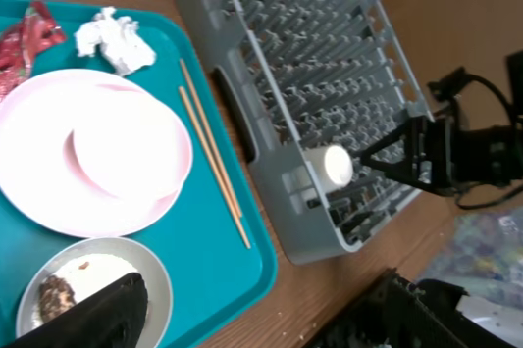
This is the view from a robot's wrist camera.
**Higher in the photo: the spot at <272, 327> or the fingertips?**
the fingertips

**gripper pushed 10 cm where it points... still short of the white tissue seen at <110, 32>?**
yes

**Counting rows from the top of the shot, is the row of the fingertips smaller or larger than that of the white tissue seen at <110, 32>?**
larger

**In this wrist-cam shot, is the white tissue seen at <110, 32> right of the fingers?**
no

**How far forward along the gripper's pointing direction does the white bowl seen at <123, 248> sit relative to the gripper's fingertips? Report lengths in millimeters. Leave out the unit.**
178

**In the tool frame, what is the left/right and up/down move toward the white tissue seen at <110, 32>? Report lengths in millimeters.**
left 174, up 62

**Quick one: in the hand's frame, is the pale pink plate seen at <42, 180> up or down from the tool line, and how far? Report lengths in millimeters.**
down 61

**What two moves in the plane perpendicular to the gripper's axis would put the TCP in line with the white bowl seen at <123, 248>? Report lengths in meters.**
left 0.141, down 0.128

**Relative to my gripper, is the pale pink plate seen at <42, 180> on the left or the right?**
left

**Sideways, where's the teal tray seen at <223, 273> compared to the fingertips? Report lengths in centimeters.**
left 5.5

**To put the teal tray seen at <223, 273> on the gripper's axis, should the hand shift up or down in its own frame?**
down

